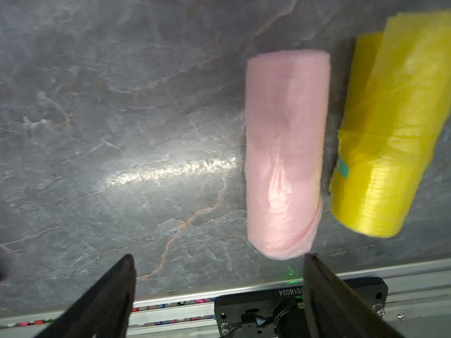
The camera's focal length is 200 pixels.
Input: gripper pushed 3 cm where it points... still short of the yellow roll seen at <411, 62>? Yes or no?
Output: yes
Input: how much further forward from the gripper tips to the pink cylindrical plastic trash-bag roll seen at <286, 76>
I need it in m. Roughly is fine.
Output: 0.05
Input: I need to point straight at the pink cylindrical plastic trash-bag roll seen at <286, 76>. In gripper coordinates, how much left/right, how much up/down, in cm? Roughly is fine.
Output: right: 4, then up: 7
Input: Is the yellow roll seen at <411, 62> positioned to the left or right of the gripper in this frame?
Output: right
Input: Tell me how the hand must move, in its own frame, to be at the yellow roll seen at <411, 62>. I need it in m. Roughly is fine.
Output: right: 0.10, then up: 0.08, then forward: 0.05
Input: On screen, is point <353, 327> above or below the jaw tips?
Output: below
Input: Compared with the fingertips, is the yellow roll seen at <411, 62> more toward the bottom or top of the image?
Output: top
